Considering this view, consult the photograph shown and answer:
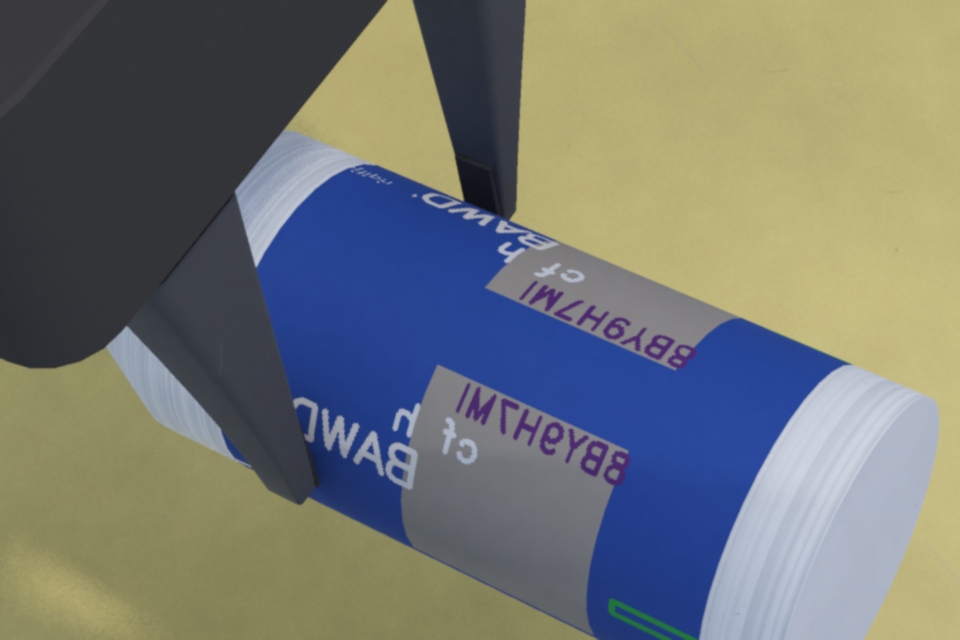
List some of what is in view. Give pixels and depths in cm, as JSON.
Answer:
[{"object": "bottle", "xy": [566, 417], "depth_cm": 42.2}]

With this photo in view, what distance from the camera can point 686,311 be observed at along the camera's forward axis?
43.5cm

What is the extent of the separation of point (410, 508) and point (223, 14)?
0.129 meters

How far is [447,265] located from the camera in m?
0.441

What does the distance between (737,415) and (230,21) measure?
0.122m

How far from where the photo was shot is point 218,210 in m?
0.360

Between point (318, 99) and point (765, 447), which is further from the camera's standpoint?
point (318, 99)

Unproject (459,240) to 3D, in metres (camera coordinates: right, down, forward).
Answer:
(-0.004, -0.015, 0.447)

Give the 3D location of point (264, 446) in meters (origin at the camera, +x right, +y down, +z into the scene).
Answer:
(-0.038, 0.022, 0.424)

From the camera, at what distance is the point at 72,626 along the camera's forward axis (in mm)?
557

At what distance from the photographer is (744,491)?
40.8 cm

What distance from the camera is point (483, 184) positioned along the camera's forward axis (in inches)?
18.48

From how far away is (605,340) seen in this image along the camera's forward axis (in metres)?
0.427

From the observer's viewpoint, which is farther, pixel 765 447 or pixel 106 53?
pixel 765 447

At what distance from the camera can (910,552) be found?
56.3 centimetres

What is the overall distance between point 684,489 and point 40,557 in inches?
8.10

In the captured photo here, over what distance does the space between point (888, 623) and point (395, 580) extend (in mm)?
114

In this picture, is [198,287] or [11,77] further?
[198,287]
